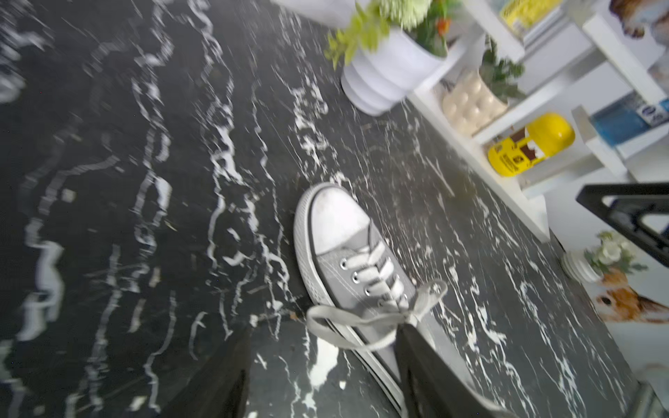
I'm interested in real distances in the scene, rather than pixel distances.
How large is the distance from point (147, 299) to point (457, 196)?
0.43 meters

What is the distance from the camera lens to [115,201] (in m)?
0.17

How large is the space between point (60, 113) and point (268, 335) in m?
0.22

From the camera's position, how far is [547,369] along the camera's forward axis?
1.071ft

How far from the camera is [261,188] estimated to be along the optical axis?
230 mm

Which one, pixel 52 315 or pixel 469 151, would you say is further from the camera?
pixel 469 151

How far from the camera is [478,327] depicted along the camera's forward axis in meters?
0.30

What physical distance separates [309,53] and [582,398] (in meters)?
0.62

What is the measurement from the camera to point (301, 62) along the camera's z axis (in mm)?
347

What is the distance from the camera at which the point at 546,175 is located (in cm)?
48.5

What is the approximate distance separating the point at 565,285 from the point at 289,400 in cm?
57.4

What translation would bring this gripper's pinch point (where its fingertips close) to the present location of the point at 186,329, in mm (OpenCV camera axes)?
(-96, 30, 64)

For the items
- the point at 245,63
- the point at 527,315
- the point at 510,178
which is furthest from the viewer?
the point at 510,178

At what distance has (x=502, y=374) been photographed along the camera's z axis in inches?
11.11

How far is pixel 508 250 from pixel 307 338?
401 mm

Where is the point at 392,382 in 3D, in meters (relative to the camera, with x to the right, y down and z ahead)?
(0.053, 0.136, 0.189)

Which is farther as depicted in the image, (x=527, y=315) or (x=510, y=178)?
(x=510, y=178)

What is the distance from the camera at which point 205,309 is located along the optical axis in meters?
0.17

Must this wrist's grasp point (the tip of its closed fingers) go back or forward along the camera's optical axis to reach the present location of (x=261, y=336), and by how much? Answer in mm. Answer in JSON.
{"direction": "forward", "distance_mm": 83}

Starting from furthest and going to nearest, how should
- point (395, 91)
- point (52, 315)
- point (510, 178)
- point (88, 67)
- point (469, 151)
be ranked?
point (510, 178) → point (469, 151) → point (395, 91) → point (88, 67) → point (52, 315)

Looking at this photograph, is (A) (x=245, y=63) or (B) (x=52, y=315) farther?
(A) (x=245, y=63)

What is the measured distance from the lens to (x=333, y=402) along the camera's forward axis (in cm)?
18.4

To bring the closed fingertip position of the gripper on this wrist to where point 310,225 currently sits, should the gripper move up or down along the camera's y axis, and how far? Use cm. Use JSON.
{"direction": "up", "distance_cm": 3.3}

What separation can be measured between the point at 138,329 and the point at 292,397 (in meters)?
0.11

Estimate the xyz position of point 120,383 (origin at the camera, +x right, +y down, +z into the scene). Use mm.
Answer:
(-120, 98, 135)

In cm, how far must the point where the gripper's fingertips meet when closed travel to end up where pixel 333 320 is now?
9.9

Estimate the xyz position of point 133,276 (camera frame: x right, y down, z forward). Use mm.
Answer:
(-130, 46, 157)
